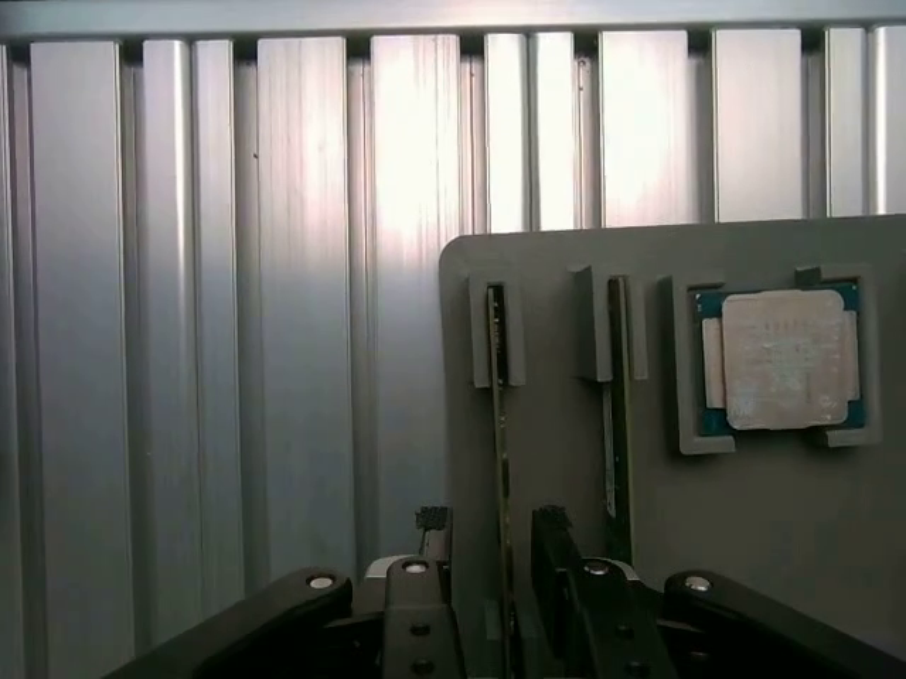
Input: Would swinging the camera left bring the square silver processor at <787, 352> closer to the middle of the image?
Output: no
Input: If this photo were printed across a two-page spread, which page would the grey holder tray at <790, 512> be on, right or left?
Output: right
